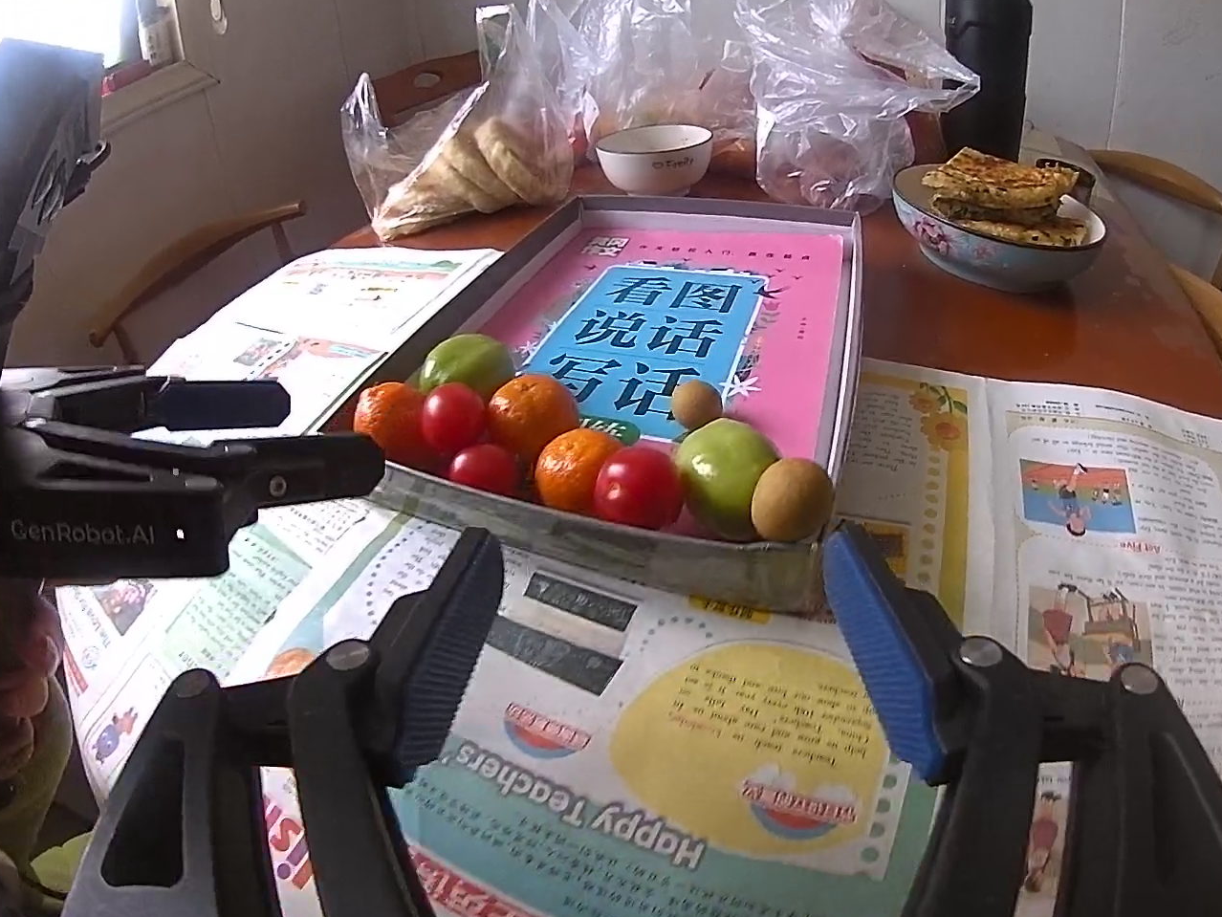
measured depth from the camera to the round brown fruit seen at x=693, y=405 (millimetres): 260
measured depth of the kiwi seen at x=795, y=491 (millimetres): 173
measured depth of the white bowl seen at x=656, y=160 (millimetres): 500
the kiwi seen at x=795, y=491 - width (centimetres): 2.5
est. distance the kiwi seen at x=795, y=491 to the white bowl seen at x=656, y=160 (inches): 15.9
